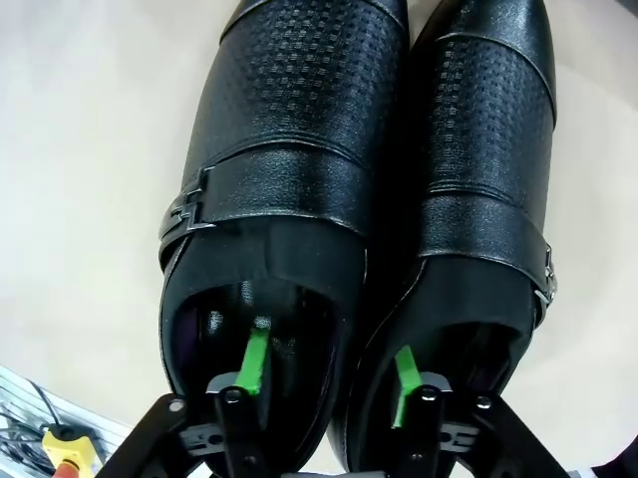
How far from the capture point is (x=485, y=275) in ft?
0.318

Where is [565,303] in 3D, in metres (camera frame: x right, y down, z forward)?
(0.161, 0.037, 0.197)

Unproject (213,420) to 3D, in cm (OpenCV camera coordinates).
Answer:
(-3.0, 5.0, 9.1)

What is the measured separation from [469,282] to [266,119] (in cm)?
8.0

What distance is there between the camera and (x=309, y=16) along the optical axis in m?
0.114

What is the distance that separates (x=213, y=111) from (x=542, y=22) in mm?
154

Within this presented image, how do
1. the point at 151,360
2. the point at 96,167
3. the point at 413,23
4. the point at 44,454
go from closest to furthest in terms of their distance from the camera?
the point at 413,23 < the point at 96,167 < the point at 151,360 < the point at 44,454

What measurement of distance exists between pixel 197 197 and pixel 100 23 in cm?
14.8

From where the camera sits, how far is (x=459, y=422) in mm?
90

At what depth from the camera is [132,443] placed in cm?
7.8

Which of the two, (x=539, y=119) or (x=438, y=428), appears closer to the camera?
(x=438, y=428)

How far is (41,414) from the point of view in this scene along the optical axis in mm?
411

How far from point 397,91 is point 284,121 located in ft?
0.149

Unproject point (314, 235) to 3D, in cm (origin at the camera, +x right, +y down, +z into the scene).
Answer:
(-0.2, -0.3, 10.0)

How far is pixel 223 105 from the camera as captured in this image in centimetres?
12.0

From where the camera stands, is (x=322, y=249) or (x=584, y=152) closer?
(x=322, y=249)

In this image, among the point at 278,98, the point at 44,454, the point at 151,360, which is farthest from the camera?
the point at 44,454

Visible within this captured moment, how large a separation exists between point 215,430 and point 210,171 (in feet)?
0.261

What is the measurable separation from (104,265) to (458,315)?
196mm

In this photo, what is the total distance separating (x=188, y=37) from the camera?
15.7 cm

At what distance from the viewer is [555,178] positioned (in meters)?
0.175

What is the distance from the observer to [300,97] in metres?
0.111

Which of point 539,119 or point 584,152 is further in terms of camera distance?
point 584,152
